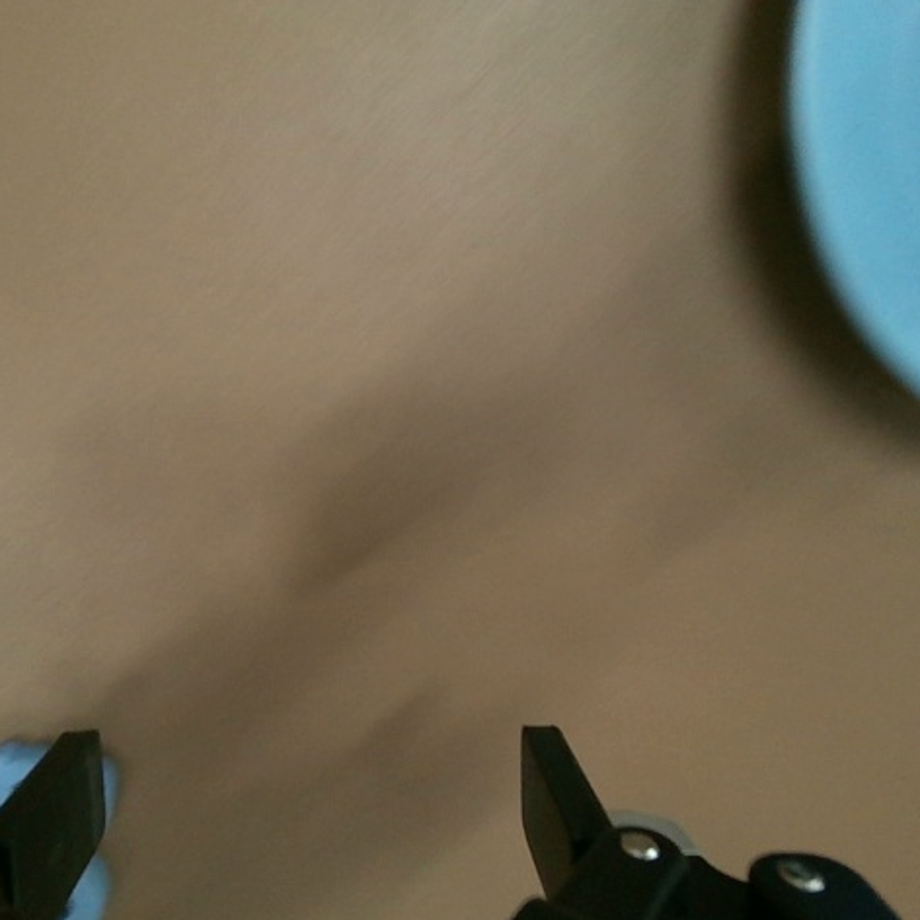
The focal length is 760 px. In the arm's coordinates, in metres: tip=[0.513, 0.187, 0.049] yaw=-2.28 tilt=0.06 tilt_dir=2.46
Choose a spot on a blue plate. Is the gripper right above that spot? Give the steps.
Blue plate: pixel (883, 69)
Going straight down, the gripper lands at: (321, 644)
Error right in the image: about 0.146 m
Error up in the image: about 0.153 m
Image right, in the arm's axes = (cos(yaw), sin(yaw)) = (cos(-2.28), sin(-2.28)) = (-0.651, -0.759)
Image up, in the arm's axes = (-sin(yaw), cos(yaw)) = (0.759, -0.651)
Move = error right * image right + error up * image up = 0.146 * (-0.651, -0.759) + 0.153 * (0.759, -0.651) = (0.021, -0.210) m
Goal = tip + move = (0.513, 0.187) + (0.021, -0.210) = (0.534, -0.023) m
Distance to move = sqrt(0.021^2 + (-0.210)^2) = 0.211 m
Lined up (within 0.02 m)? 0.211 >= 0.02, so no
